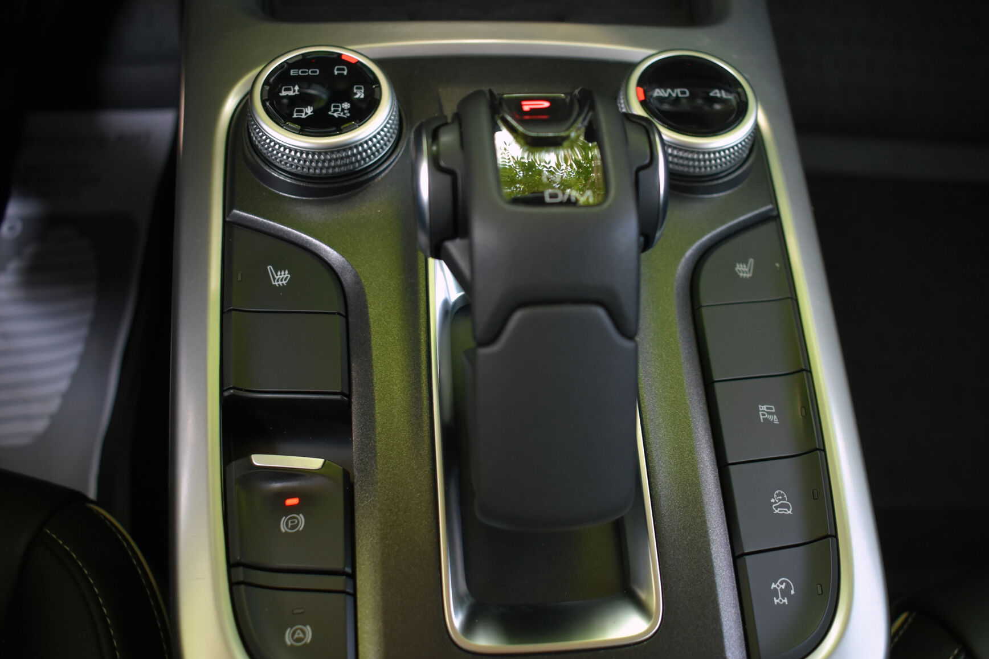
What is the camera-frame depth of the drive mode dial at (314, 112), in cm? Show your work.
Edges: (248, 112), (399, 112)
Real size across the line of sight: about 5.4 cm
Apparent size = 399 - 248 = 151 px
Focal length: about 1030 px
Depth = focal length * real size / apparent size = 1030 * 5.4 / 151 = 36.8 cm
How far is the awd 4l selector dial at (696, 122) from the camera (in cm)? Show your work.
Edges: (620, 109), (757, 109)
Real size across the line of sight: about 5.1 cm
Apparent size = 757 - 620 = 137 px
Depth = focal length * real size / apparent size = 1030 * 5.1 / 137 = 38.3 cm
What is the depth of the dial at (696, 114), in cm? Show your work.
Edges: (619, 107), (757, 107)
Real size across the line of sight: about 5.2 cm
Apparent size = 757 - 619 = 138 px
Depth = focal length * real size / apparent size = 1030 * 5.2 / 138 = 38.8 cm
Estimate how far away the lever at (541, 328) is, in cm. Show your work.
Edges: (544, 92), (544, 531)
Real size across the line of sight: about 13.0 cm
Apparent size = 531 - 92 = 439 px
Depth = focal length * real size / apparent size = 1030 * 13.0 / 439 = 30.5 cm
